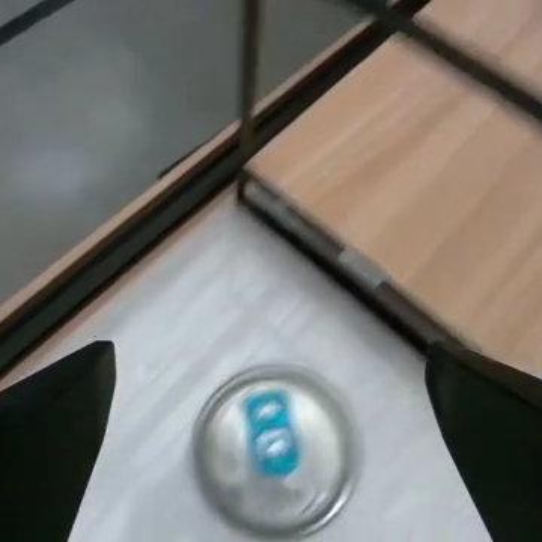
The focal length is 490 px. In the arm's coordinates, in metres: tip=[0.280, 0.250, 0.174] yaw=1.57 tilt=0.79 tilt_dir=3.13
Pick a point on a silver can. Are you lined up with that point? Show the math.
Silver can: pixel (274, 443)
Spot straight below the gripper: (238, 446)
Error right in the picture ≈ 0.020 m
Error up in the picture ≈ 0.001 m
Picture right, in the arm's axes = (cos(yaw), sin(yaw)) = (cos(1.57), sin(1.57)) = (0.001, 1.000)
Picture up, in the arm's axes = (-sin(yaw), cos(yaw)) = (-1.000, 0.001)
Move = error right × picture right + error up × picture up = 0.020 × (0.001, 1.000) + 0.001 × (-1.000, 0.001) = (-0.001, 0.020) m
New position = tip + move = (0.280, 0.250) + (-0.001, 0.020) = (0.279, 0.270) m
Length of the move = √((-0.001)² + 0.020²) = 0.02002 m
Lined up (within 0.02 m)? 0.02002 ≥ 0.02, so no
